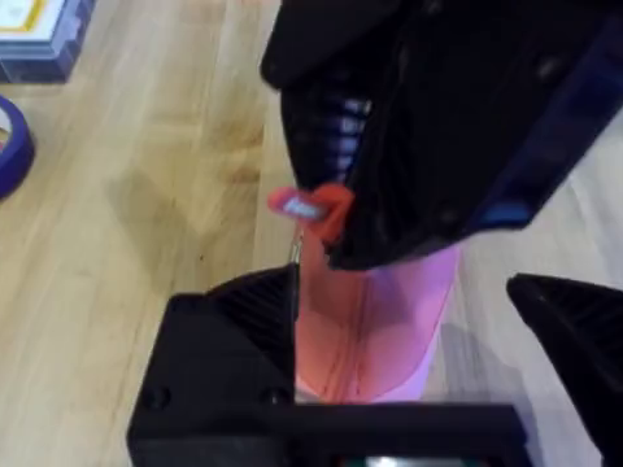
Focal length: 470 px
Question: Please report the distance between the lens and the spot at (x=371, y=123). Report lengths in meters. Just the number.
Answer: 0.162

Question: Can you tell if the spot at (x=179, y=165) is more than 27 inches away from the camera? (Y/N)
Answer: N

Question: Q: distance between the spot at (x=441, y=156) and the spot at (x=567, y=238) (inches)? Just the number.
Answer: 9.4

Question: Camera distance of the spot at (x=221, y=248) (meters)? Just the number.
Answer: 0.303

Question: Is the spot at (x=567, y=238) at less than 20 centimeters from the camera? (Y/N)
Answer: N

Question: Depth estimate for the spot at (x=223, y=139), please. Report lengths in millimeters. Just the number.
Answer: 355

